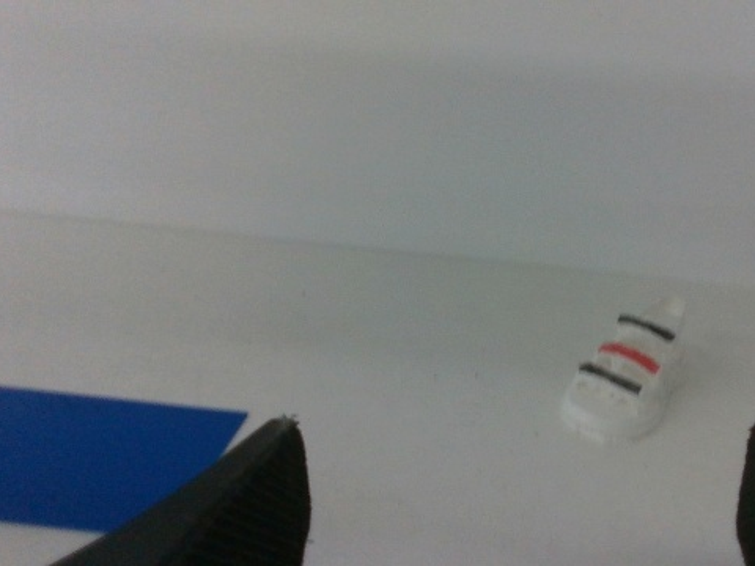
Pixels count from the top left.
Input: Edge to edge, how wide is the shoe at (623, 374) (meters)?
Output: 0.053 meters.
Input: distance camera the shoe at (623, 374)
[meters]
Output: 0.420 meters.
